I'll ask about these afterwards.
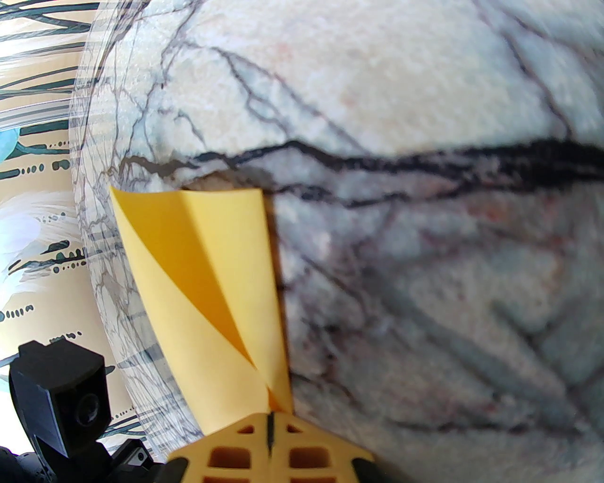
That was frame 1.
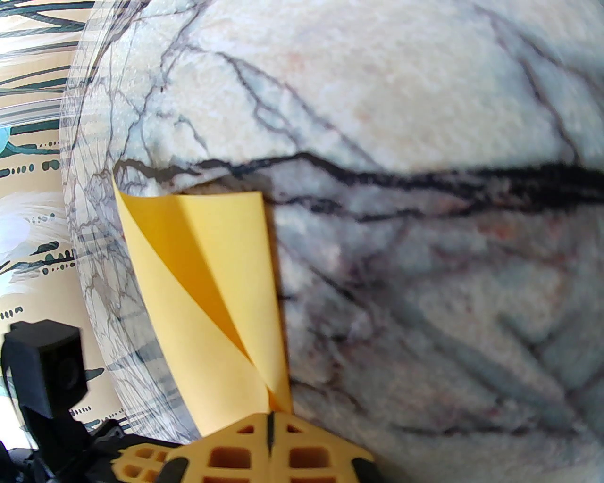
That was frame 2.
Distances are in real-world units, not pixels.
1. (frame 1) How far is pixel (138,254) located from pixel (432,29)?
4 inches
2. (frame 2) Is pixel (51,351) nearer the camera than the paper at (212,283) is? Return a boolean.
False
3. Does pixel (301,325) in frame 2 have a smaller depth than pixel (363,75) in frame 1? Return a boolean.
False
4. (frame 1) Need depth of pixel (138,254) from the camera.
4 inches
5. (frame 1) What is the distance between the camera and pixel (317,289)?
3 inches
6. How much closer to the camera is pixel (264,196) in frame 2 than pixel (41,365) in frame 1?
1 inch
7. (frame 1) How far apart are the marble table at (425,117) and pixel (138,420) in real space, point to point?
33 inches
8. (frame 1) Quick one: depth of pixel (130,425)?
25 inches
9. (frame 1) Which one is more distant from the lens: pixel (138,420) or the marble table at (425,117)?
Pixel (138,420)
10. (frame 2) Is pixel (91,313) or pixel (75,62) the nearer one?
Pixel (75,62)
